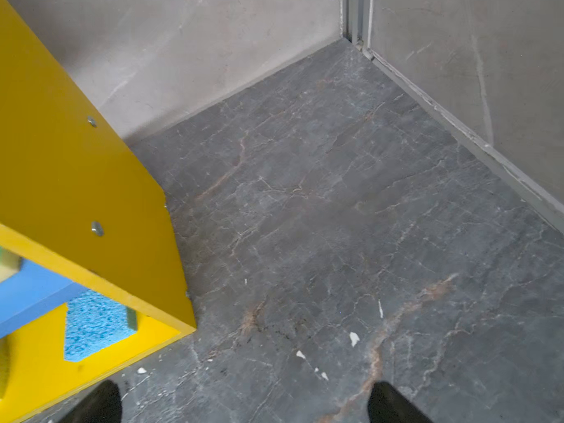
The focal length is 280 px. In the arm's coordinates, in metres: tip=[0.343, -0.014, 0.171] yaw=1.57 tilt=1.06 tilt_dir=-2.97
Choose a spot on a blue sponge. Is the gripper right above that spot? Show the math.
Blue sponge: pixel (99, 321)
Spot straight below the gripper: (301, 410)
Offset right in the picture ≈ -0.199 m
Offset up in the picture ≈ 0.078 m
Picture right, in the arm's axes = (cos(yaw), sin(yaw)) = (cos(1.57), sin(1.57)) = (0.001, 1.000)
Picture up, in the arm's axes = (-sin(yaw), cos(yaw)) = (-1.000, 0.001)
Move = offset right × picture right + offset up × picture up = -0.199 × (0.001, 1.000) + 0.078 × (-1.000, 0.001) = (-0.078, -0.199) m
New position = tip + move = (0.343, -0.014) + (-0.078, -0.199) = (0.265, -0.213) m
Length of the move = √((-0.078)² + (-0.199)²) = 0.214 m
Lined up (within 0.02 m)? 0.214 ≥ 0.02, so no
